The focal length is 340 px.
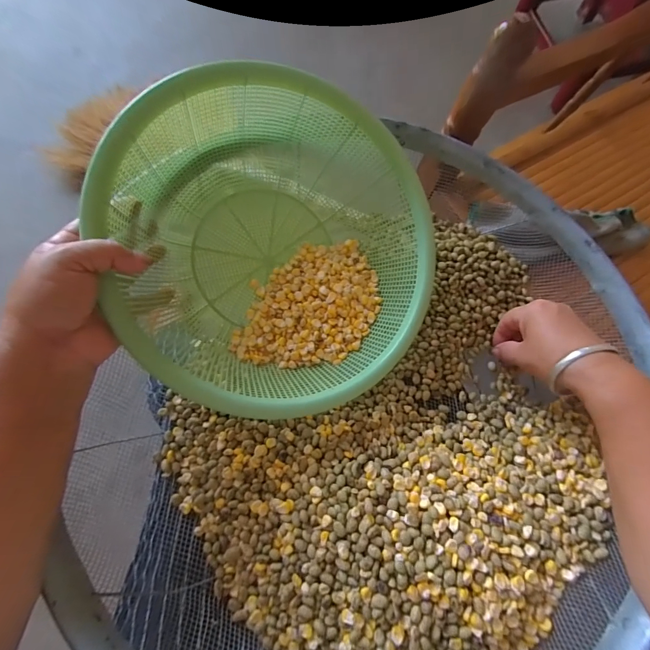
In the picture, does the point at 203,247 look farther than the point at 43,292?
Yes

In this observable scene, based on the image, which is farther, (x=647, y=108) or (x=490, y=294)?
(x=647, y=108)

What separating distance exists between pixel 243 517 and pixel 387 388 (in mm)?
180

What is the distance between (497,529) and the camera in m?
0.278

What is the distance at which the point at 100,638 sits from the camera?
20.8 cm

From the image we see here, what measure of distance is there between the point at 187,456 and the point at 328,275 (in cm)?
22.7

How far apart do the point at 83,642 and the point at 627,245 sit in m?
0.710

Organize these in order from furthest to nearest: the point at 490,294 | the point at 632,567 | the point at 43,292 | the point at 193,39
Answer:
the point at 193,39 → the point at 490,294 → the point at 632,567 → the point at 43,292

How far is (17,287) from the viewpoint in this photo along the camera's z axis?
0.653ft

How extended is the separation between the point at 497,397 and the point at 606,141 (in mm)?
527

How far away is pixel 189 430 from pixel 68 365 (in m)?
0.143

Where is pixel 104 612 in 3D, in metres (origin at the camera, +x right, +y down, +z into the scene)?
(-0.139, 0.181, 0.216)

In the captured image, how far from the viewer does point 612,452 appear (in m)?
0.254

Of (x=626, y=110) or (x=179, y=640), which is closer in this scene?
(x=179, y=640)

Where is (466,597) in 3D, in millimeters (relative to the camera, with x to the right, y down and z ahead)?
(106, 203, 256)

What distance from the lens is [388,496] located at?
11.17 inches

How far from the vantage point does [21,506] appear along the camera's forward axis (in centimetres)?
19.5

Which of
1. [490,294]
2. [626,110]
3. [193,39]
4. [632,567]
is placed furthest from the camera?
[193,39]

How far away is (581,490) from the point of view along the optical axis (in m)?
0.300

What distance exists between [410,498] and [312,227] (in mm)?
290

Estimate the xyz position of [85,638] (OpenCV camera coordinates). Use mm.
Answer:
(-142, 186, 204)

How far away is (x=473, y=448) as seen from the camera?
0.322m

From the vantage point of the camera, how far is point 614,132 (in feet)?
1.898
